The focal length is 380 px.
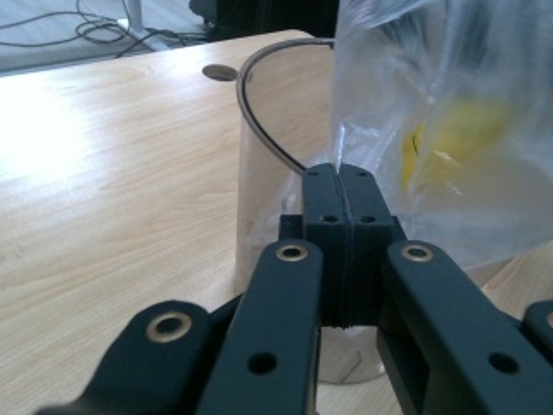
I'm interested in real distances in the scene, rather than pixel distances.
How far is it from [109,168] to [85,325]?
0.152 metres

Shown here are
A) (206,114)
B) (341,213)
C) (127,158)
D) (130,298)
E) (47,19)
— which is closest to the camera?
(341,213)

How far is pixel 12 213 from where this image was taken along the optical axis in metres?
0.296

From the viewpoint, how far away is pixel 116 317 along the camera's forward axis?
248mm

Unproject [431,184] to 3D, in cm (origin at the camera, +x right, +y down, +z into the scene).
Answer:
(6.2, -0.9, 14.4)

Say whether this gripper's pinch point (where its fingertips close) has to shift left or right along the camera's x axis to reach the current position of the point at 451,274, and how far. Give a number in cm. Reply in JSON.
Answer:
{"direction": "right", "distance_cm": 1.8}

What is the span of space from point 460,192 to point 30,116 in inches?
15.66

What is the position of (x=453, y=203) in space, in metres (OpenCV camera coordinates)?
(0.070, -0.002, 0.143)

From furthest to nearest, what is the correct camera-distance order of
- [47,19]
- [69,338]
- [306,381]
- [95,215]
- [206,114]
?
[47,19], [206,114], [95,215], [69,338], [306,381]

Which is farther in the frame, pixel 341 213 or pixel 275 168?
pixel 275 168

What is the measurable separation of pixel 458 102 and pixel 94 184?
0.295 metres

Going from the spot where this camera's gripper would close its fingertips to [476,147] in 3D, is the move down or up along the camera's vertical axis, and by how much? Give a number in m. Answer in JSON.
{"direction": "up", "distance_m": 0.019}

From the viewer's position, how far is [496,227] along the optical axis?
0.455 feet

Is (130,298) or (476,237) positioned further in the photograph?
(130,298)

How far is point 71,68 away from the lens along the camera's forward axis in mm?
458

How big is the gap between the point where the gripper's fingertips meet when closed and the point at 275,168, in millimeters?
38

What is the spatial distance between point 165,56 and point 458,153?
47.6cm

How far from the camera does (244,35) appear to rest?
1728 millimetres

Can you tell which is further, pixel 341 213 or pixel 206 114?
pixel 206 114

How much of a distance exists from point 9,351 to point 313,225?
225 millimetres

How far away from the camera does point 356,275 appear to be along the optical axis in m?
0.087

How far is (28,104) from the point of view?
39.5cm

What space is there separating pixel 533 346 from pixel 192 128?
1.289ft

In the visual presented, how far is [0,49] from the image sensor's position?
1.621 meters

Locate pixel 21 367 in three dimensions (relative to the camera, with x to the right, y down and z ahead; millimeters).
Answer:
(-140, 89, 220)

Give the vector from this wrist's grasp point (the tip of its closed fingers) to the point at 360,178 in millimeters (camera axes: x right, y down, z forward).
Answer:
(10, -4, 3)

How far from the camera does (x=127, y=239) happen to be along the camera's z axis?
293 mm
